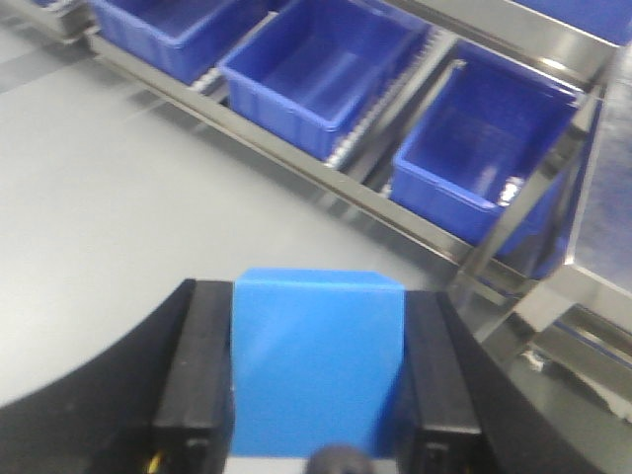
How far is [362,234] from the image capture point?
138.7 centimetres

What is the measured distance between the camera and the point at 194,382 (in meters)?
0.086

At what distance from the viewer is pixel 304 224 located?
1.382m

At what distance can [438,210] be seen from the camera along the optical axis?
1.127 metres

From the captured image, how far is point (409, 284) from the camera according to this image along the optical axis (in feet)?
4.277

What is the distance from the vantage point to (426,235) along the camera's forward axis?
3.917 feet

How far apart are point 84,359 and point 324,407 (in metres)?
1.139

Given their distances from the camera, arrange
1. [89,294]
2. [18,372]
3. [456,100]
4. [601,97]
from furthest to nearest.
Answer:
1. [456,100]
2. [89,294]
3. [18,372]
4. [601,97]

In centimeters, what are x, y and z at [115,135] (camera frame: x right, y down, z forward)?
(-57.8, -24.2, 149.0)

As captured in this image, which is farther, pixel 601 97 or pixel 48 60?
pixel 48 60

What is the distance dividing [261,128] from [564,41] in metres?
0.686

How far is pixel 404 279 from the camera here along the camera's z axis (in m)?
1.309

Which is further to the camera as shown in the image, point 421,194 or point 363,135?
point 363,135

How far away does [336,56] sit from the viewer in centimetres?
149.1

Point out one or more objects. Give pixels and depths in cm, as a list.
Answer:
- smooth grey floor (119, 197): 134.6 cm
- blue block (316, 346): 10.4 cm
- shelf (297, 163): 126.7 cm

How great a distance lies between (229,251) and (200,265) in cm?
8.4

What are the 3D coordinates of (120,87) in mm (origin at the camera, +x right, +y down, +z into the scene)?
(-614, -425, 1634)

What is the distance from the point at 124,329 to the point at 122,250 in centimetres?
21.1
